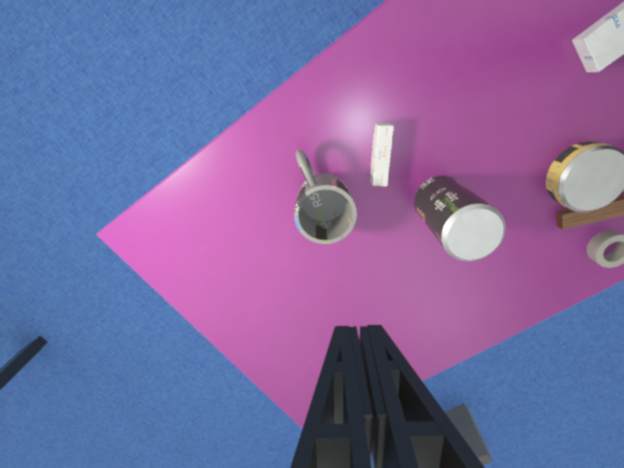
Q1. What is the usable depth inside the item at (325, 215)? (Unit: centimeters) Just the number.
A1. 5.9

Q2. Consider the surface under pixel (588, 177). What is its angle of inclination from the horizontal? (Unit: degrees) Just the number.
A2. 0

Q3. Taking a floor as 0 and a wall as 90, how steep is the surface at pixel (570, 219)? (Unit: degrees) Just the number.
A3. 0

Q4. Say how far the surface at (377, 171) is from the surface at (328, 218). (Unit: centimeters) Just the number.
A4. 9.7

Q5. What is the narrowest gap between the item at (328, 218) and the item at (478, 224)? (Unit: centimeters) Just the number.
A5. 8.4

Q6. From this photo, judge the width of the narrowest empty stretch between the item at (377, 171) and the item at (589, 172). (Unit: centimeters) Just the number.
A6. 21.1

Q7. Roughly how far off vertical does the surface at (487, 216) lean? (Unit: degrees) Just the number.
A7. 89

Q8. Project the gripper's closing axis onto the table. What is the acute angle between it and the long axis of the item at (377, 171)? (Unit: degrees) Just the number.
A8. 87

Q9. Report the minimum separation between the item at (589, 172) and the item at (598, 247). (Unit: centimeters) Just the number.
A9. 5.9

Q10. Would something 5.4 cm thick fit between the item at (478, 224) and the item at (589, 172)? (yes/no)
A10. Yes

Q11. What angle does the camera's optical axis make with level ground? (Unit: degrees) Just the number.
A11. 66

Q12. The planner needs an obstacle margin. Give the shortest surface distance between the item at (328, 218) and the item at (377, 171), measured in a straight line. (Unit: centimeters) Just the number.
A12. 2.9

